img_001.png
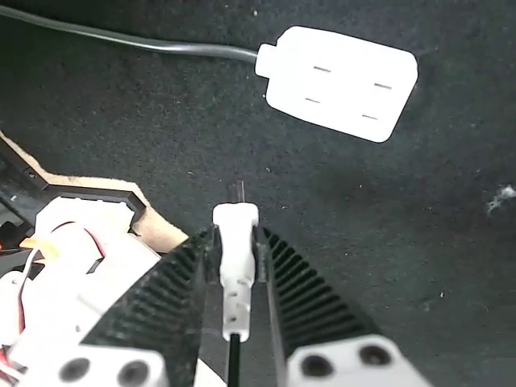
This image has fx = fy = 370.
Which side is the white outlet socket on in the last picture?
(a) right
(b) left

a

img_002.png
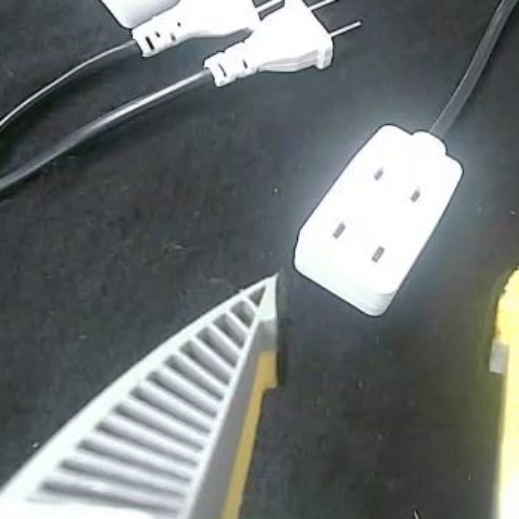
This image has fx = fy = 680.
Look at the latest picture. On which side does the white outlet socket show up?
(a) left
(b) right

b

